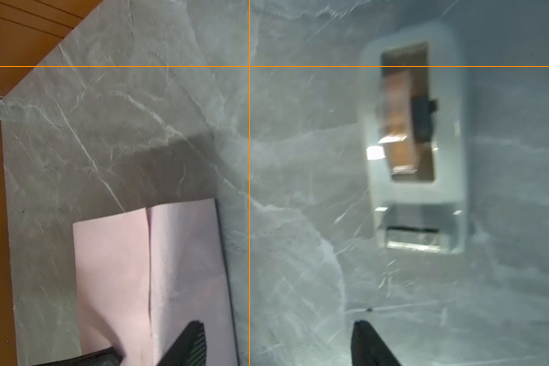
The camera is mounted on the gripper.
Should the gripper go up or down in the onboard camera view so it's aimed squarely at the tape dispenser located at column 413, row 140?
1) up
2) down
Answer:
1
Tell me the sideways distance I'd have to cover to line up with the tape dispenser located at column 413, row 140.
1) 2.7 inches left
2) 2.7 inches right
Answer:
2
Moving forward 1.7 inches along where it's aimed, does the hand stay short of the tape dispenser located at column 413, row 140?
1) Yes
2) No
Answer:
1
